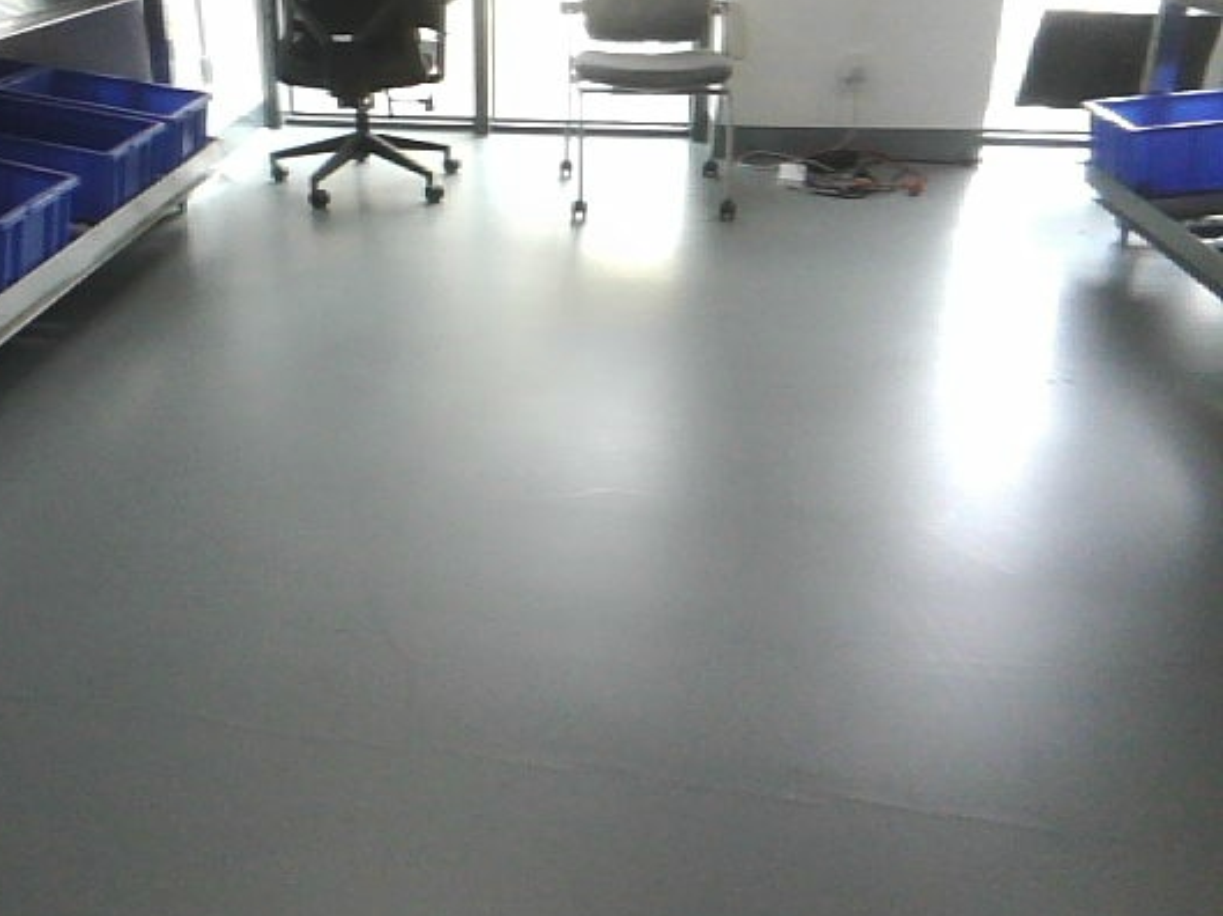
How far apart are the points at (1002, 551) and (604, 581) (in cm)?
60.2
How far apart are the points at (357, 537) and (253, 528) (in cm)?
17.0
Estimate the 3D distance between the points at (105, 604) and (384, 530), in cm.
44.4
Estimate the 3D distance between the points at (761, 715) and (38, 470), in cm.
131.3
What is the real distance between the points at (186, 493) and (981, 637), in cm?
125.9
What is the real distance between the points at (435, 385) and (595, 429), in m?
0.356
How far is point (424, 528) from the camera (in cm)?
183.8
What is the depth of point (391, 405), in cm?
224.1
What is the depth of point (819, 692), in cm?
144.0
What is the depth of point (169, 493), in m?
1.919
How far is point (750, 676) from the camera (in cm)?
147.1
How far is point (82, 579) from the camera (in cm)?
169.6
